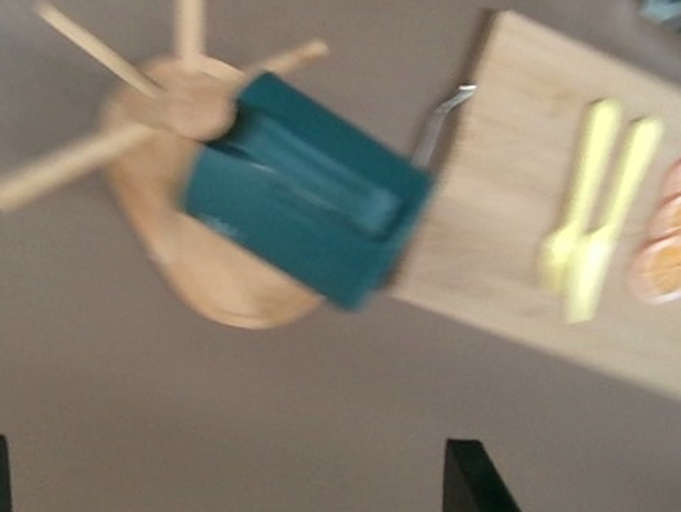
How far does the camera sit from the spot at [539, 292]? (in meters)
0.624 meters.
Can you see whether the spot at [476, 282] or the spot at [366, 153] is farther from the camera?
The spot at [476, 282].
The spot at [217, 351] closer than the spot at [385, 198]? (Y/N)
N.
What's the camera's distance to the spot at [250, 177]? (in meters)
0.311 meters.
Depth to the spot at [221, 503], please. (in meters)
0.603 meters.
How far off is the spot at [539, 292] from the spot at [366, 153]? (in meters)
0.350 meters.
